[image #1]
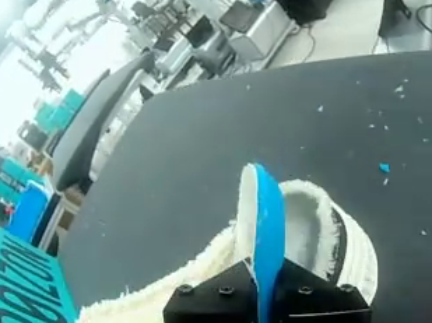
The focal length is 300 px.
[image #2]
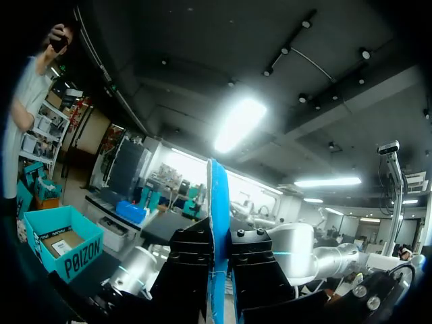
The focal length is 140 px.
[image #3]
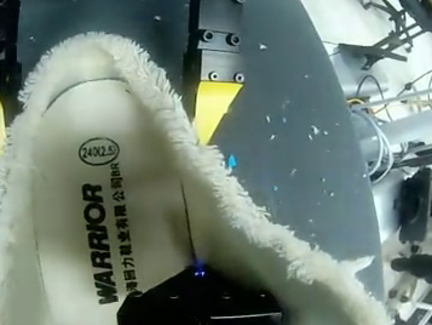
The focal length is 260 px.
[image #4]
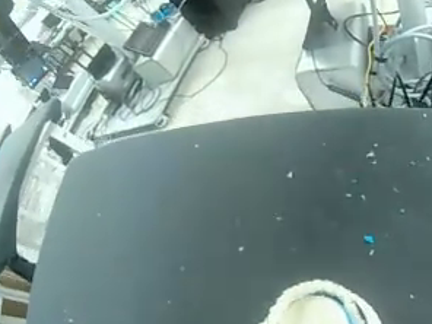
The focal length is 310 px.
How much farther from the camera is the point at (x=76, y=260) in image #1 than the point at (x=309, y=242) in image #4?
0.231 m
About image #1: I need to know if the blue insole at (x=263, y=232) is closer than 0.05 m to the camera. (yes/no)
no
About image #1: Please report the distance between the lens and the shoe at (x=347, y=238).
0.116 m
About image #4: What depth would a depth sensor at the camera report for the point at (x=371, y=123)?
0.230 m
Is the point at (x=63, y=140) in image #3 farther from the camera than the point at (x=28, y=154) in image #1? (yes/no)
no
